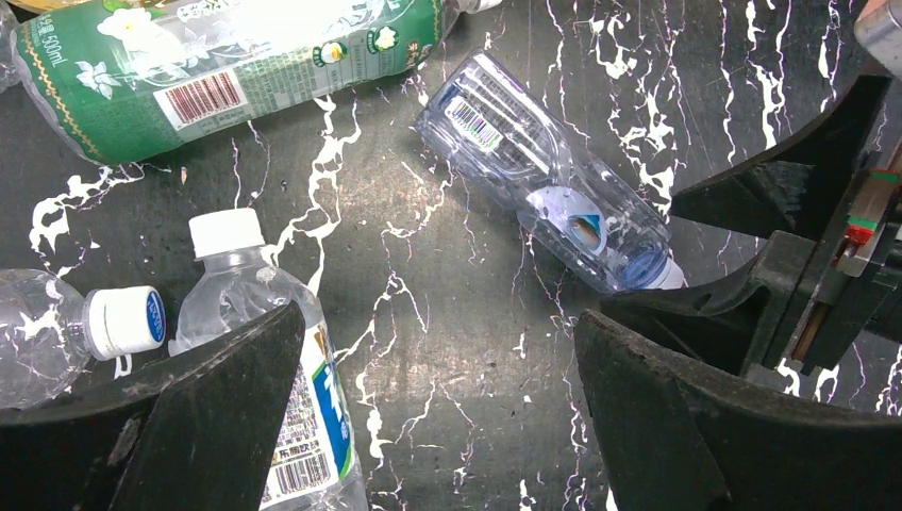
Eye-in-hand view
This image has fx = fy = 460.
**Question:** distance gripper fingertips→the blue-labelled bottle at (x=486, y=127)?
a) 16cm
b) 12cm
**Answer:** b

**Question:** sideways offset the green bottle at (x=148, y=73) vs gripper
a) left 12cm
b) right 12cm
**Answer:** a

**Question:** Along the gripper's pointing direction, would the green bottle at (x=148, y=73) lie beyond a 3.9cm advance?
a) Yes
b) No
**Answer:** a

